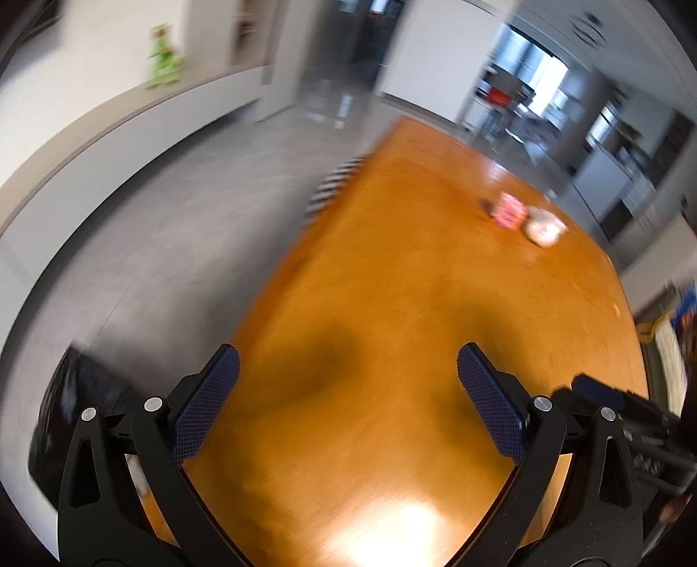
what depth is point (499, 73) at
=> 180.1cm
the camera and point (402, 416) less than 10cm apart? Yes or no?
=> no
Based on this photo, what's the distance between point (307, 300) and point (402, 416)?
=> 10.9cm
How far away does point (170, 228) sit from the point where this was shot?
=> 69.2cm
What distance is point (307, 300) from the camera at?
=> 19.7cm
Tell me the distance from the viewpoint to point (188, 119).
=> 67.7cm
